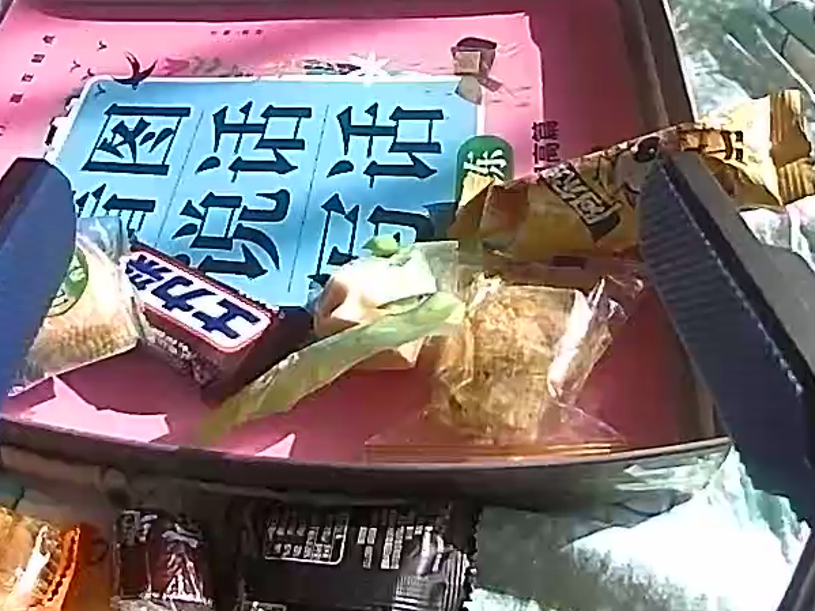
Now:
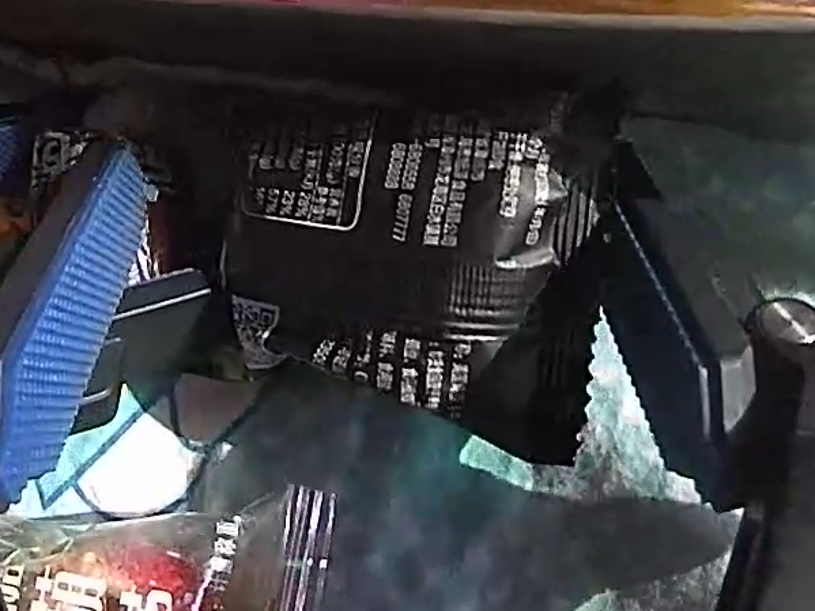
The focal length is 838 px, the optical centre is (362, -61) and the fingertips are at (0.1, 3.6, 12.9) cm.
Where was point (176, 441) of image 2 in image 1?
out of view
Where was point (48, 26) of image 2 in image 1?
[120, 457]
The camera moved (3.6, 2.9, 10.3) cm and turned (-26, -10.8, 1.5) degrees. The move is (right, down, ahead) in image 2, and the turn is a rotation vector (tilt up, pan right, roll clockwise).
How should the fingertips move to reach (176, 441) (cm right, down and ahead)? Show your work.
Match in image 1: out of view, so can't triangulate
Depth ~ 11.4 cm
Right of the camera ~ -3.0 cm
Down from the camera ~ 8.0 cm
From the fingertips = (right, down, depth) - fingertips = (-3.0, 8.0, 11.4) - (0.1, 3.6, 12.9) = (-3.1, 4.4, -1.5) cm
Between the fingers? no
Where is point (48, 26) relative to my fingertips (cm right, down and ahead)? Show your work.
Match in image 1: (120, 457)
Lens distortion: too large to triangulate
Depth ~ 13.1 cm
Right of the camera ~ -5.2 cm
Down from the camera ~ 1.4 cm
From the fingertips = (right, down, depth) - fingertips = (-5.2, 1.4, 13.1) - (0.1, 3.6, 12.9) = (-5.3, -2.2, 0.2) cm
Between the fingers? no
